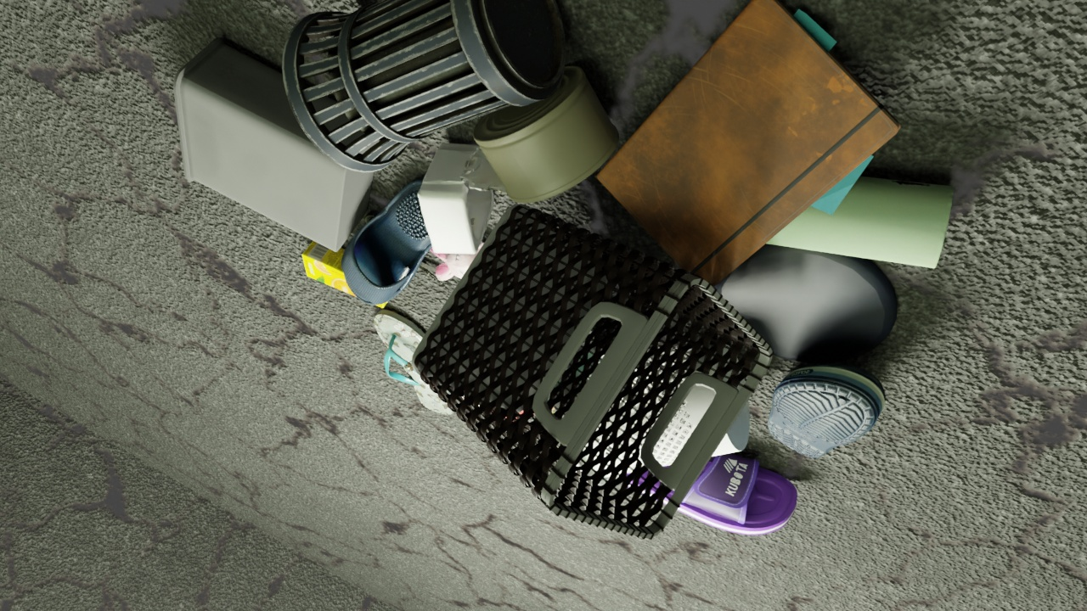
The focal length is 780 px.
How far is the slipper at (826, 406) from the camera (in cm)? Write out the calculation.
Edges: (770, 406), (884, 406)
Real span across the line of sight ≈ 13.7 cm
Apparent span = 884 - 770 = 114 px
Depth = focal length × real span / apparent span = 780 × 13.7 / 114 = 93.7 cm
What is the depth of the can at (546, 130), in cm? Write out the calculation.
Edges: (492, 169), (601, 103)
Real span across the line of sight ≈ 12.6 cm
Apparent span = √((601 - 492)² + (169 - 103)²) = 127 px
Depth = focal length × real span / apparent span = 780 × 12.6 / 127 = 77.4 cm
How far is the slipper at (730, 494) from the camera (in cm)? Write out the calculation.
Edges: (701, 472), (784, 525)
Real span across the line of sight ≈ 14.6 cm
Apparent span = √((784 - 701)² + (525 - 472)²) = 98 px
Depth = focal length × real span / apparent span = 780 × 14.6 / 98 = 116.2 cm
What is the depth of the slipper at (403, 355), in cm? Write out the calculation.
Edges: (392, 310), (429, 410)
Real span across the line of sight ≈ 17.9 cm
Apparent span = √((429 - 392)² + (410 - 310)²) = 107 px
Depth = focal length × real span / apparent span = 780 × 17.9 / 107 = 130.5 cm
